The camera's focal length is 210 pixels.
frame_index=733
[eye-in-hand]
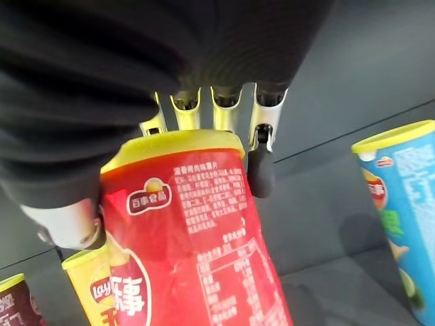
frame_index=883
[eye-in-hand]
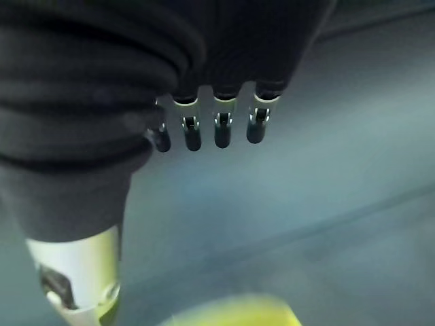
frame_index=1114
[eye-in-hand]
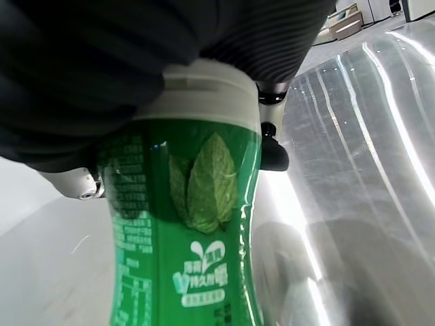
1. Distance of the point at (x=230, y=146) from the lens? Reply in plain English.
From where the picture was taken, the point at (x=230, y=146) is about 7cm away.
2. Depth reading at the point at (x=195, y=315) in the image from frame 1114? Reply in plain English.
The point at (x=195, y=315) in the image from frame 1114 appears at a camera distance of 7cm.
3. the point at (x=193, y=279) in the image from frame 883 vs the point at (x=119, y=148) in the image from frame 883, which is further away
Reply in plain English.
Between the point at (x=193, y=279) in the image from frame 883 and the point at (x=119, y=148) in the image from frame 883, the object deeper in the scene is the point at (x=193, y=279) in the image from frame 883.
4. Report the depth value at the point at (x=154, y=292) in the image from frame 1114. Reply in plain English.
The point at (x=154, y=292) in the image from frame 1114 appears at a camera distance of 7cm.
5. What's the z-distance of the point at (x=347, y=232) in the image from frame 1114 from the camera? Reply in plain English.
The camera's distance to the point at (x=347, y=232) in the image from frame 1114 comes out to 12cm.
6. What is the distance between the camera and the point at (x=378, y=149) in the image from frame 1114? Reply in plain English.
The range from the camera to the point at (x=378, y=149) in the image from frame 1114 is 14cm.
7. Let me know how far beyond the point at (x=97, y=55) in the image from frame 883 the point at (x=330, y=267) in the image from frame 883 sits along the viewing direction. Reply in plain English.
The additional distance from the camera to the point at (x=330, y=267) in the image from frame 883, beyond the point at (x=97, y=55) in the image from frame 883, is 24cm.
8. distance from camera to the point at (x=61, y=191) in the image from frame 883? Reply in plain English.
The point at (x=61, y=191) in the image from frame 883 is at a depth of 6cm.
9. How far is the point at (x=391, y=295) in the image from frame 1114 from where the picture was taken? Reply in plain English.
As far as I can tell, the point at (x=391, y=295) in the image from frame 1114 is 9cm from the camera.
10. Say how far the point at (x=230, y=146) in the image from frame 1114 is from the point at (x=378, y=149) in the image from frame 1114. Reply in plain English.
The real-world distance between the point at (x=230, y=146) in the image from frame 1114 and the point at (x=378, y=149) in the image from frame 1114 is approximately 13cm.
